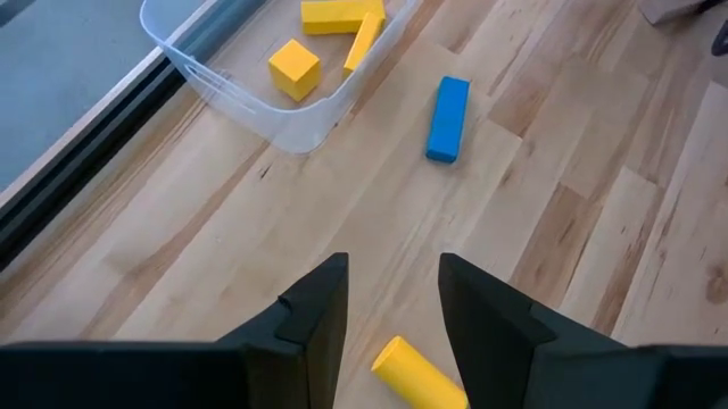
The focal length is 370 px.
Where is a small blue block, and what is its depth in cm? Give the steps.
Position in the image: (448, 117)
Endpoints: (432, 116), (463, 123)
Apparent size = √((463 - 432)² + (123 - 116)²) = 32 px
True size ≈ 2.7 cm
Depth = focal length × true size / apparent size = 370 × 2.7 / 32 = 31.2 cm
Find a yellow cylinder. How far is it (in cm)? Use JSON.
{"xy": [403, 368], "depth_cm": 23.9}
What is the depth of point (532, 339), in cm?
6.1
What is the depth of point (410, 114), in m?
0.324
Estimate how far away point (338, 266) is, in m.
0.094
